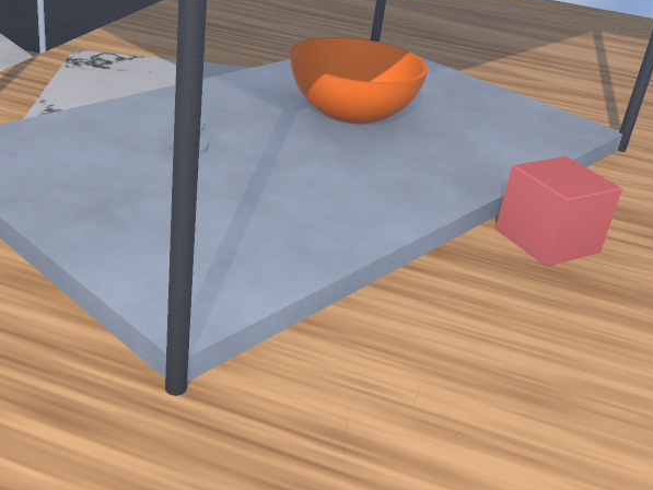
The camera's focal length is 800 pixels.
Compute the depth of the bowl at pixel <359, 66> in camera coordinates.
A) 58.6 cm
B) 40.3 cm
Answer:
A
For the log: distance between the bowl at pixel <359, 66> and point <606, 152>?
A) 18.8 cm
B) 41.4 cm
Answer:
A
What depth would a depth sensor at the camera report for the block at pixel <557, 209>?
A) 26.5 cm
B) 42.5 cm
Answer:
B
